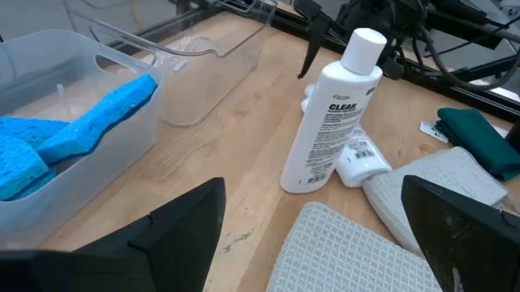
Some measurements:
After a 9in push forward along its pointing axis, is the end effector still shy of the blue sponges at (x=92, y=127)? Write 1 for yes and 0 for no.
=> 0
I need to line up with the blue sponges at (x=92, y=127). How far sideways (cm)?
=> Left 16.6cm
